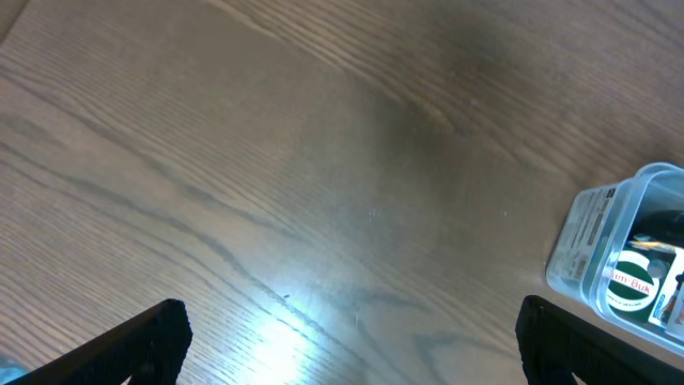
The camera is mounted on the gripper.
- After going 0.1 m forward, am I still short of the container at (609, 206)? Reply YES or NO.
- YES.
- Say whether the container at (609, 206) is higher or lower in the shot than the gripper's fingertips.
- In the shot, the container at (609, 206) appears higher than the gripper's fingertips.
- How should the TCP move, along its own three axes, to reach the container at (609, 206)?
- Move 0.229 m to the right, 0.069 m down and 0.190 m forward.
